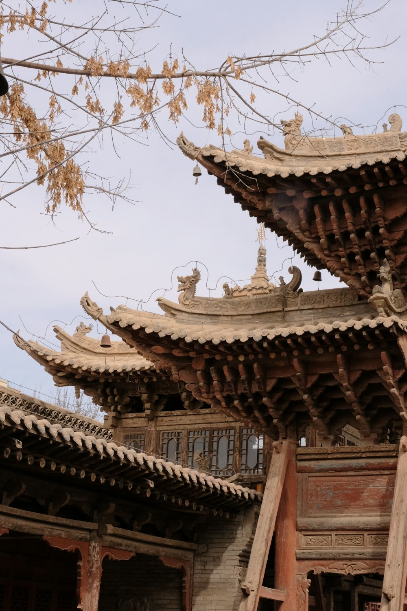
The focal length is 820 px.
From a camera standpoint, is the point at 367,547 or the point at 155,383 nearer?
the point at 367,547

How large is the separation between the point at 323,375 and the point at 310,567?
90.5 inches

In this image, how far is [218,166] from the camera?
1133cm

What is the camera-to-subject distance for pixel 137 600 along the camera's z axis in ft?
41.5

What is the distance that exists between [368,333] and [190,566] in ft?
16.6

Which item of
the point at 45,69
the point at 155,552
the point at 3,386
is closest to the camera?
the point at 45,69

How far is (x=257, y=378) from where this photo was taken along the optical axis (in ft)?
33.5

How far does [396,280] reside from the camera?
37.0 ft

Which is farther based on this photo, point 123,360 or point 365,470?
point 123,360

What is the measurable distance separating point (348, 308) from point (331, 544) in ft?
10.2

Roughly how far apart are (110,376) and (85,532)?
192 inches

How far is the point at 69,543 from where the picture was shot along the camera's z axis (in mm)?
9781

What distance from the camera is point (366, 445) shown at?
990 centimetres

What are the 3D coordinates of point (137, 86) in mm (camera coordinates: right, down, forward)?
(-531, -1752, 6586)

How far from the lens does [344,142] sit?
1208cm

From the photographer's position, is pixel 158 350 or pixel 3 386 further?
pixel 3 386

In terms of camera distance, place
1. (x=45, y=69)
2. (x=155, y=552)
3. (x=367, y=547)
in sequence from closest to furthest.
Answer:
(x=45, y=69), (x=367, y=547), (x=155, y=552)

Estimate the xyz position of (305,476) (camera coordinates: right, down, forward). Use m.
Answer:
(1.27, 2.13, 10.23)

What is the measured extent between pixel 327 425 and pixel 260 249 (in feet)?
40.6

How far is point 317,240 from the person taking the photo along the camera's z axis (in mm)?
11672

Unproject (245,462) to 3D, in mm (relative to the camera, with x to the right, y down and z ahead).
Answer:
(683, 2576, 13445)

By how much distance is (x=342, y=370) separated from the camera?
962 centimetres

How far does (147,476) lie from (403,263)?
4.58 m
